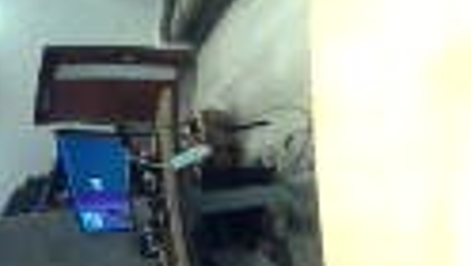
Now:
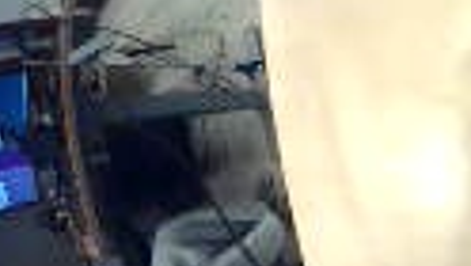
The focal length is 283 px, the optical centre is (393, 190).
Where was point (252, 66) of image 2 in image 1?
hidden
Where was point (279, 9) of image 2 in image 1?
out of view
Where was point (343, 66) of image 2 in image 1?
out of view
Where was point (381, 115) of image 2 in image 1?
out of view
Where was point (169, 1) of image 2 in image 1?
[263, 65]
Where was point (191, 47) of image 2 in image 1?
[283, 116]
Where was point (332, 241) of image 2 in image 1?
out of view
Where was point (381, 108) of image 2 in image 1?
out of view
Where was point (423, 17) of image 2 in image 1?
out of view
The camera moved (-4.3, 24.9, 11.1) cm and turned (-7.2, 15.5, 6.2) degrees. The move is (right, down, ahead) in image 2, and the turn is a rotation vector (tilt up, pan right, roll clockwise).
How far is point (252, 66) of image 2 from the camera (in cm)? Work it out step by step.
In image 1: hidden, so can't triangulate
Depth ≈ 112.5 cm
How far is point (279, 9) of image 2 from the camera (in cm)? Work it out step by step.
In image 1: out of view, so can't triangulate
Depth ≈ 18.7 cm
